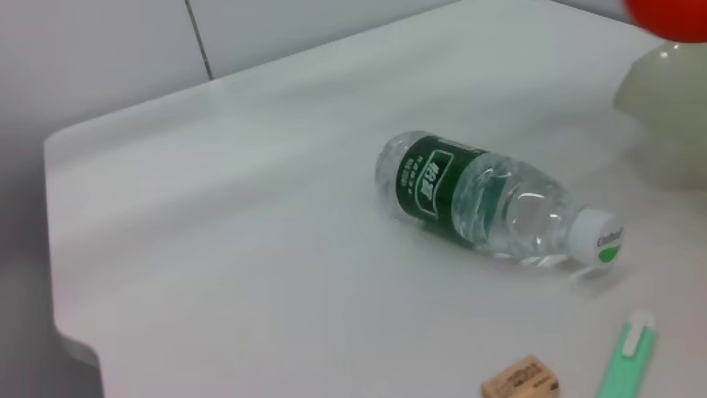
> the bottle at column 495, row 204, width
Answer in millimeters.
64 millimetres
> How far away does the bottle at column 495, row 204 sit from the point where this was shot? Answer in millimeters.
483 millimetres
